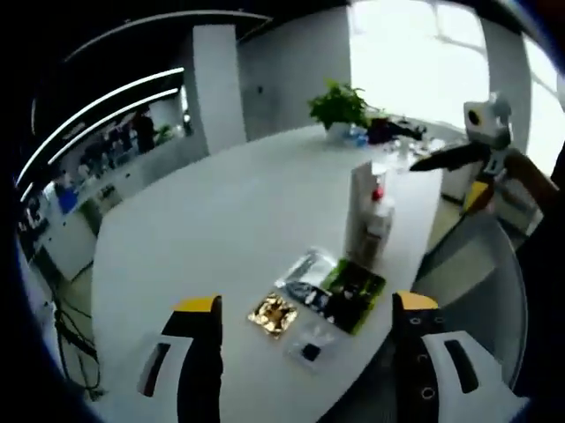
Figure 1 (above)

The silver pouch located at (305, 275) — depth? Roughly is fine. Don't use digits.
Thirty-two centimetres.
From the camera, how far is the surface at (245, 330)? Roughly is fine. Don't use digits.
Twenty-four centimetres.
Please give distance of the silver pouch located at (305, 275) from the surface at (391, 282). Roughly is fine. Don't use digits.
Fifteen centimetres.
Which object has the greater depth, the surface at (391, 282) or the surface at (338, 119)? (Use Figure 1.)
The surface at (338, 119).
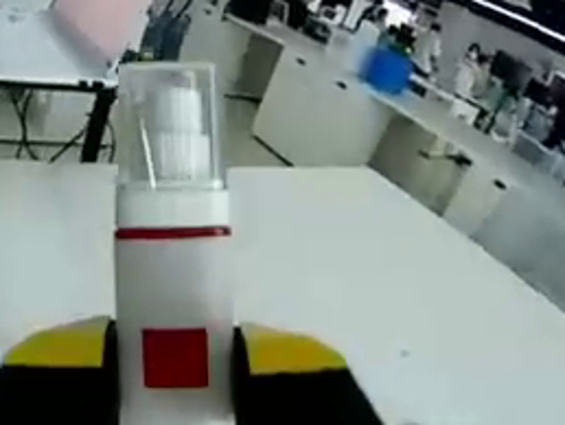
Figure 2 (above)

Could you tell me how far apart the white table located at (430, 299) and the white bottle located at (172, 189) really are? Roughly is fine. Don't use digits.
Seventy-two centimetres.
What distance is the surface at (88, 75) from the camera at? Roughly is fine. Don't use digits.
Sixty centimetres.
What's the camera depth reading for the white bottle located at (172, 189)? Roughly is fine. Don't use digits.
Eleven centimetres.
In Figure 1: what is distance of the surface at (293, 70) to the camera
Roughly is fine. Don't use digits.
Two hundred eleven centimetres.
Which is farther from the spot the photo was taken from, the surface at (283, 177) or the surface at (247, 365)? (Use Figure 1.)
The surface at (283, 177).
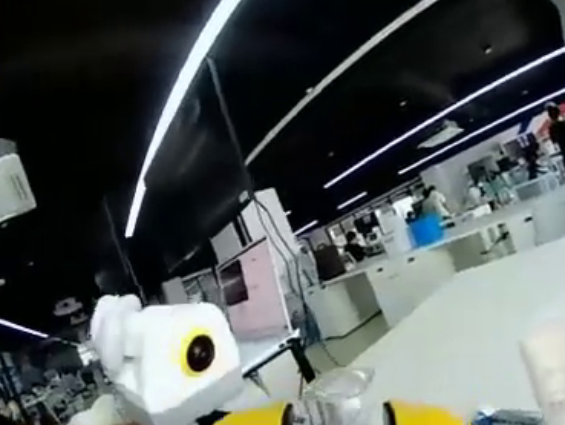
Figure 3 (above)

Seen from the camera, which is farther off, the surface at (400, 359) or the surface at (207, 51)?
The surface at (207, 51).
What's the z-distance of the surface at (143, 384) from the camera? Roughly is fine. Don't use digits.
Fourteen centimetres.
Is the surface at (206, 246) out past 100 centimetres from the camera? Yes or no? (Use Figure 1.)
No.
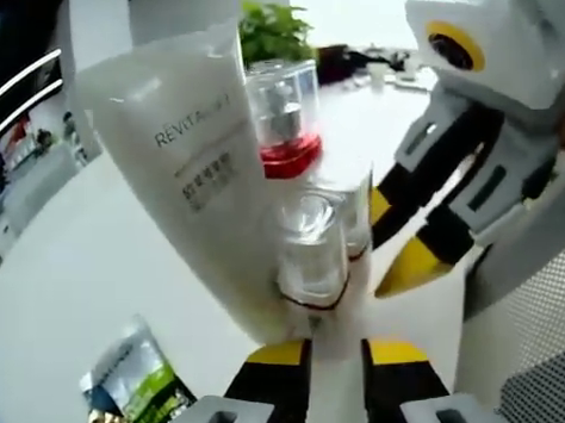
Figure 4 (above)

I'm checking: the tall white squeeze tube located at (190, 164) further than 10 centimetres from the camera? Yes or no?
No.
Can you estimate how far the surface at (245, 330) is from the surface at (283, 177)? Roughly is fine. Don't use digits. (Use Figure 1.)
Fifty-two centimetres.
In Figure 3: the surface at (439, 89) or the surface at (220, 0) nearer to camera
The surface at (220, 0).
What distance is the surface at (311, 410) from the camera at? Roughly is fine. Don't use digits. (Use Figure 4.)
Twelve centimetres.
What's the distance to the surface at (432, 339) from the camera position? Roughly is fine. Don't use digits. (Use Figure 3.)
Sixty-one centimetres.
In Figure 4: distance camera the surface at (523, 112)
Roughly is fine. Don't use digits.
Six centimetres.
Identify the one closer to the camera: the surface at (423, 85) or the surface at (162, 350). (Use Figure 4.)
The surface at (162, 350).
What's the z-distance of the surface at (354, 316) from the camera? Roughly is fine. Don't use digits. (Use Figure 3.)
Three hundred seventy-seven centimetres.
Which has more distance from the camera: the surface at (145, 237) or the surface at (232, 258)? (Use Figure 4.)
The surface at (145, 237).
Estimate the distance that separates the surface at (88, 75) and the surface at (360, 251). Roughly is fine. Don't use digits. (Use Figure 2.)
Fifty-three centimetres.
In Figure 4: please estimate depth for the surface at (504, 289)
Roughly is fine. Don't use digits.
Fourteen centimetres.
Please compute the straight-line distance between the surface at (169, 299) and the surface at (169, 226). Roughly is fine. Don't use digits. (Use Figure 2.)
Two centimetres.
